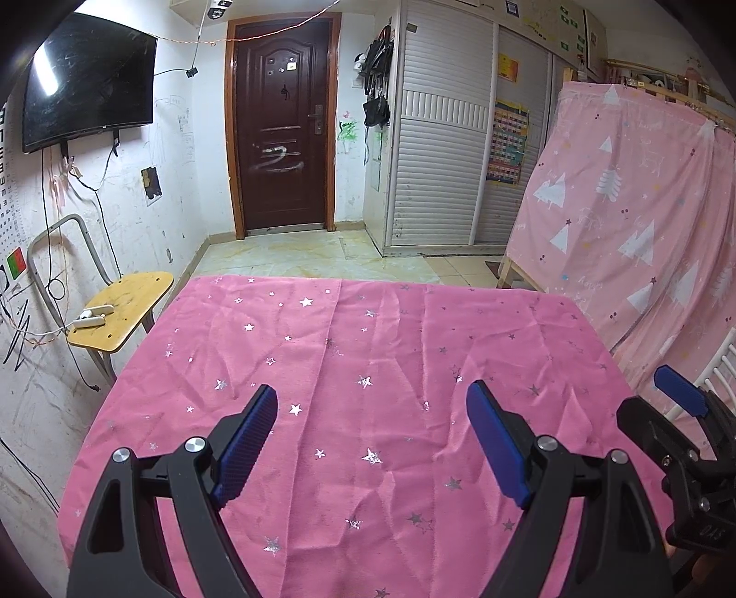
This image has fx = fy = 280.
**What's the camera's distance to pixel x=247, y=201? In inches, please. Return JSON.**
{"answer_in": 85.6}

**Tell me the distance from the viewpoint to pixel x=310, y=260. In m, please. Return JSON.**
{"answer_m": 2.014}

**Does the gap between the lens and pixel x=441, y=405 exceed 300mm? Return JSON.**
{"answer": false}

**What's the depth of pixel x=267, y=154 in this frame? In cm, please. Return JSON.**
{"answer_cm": 198.1}

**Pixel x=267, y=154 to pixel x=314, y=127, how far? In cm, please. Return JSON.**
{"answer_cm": 45.2}

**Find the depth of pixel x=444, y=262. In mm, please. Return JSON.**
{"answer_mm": 2083}

